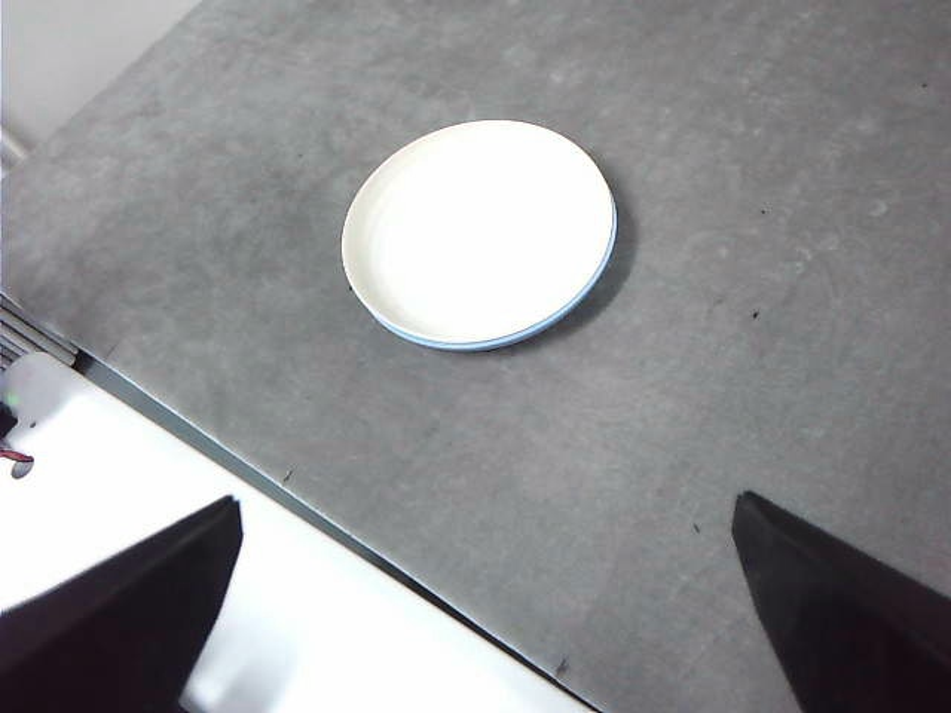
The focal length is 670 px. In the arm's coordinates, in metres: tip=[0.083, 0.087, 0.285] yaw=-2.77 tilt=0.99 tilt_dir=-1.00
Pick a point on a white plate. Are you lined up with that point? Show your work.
White plate: pixel (480, 229)
Where the gripper would land if lowered vertically: (641, 702)
Gap right in the picture ≈ -0.080 m
Gap up in the picture ≈ 0.325 m
Picture right, in the arm's axes = (cos(yaw), sin(yaw)) = (cos(-2.77), sin(-2.77)) = (-0.932, -0.363)
Picture up, in the arm's axes = (-sin(yaw), cos(yaw)) = (0.363, -0.932)
Move = gap right · picture right + gap up · picture up = -0.080 · (-0.932, -0.363) + 0.325 · (0.363, -0.932) = (0.193, -0.274) m
New position = tip + move = (0.083, 0.087) + (0.193, -0.274) = (0.276, -0.187) m
Distance to move = √(0.193² + (-0.274)²) = 0.335 m
Lined up (within 0.02 m)? 0.335 ≥ 0.02, so no
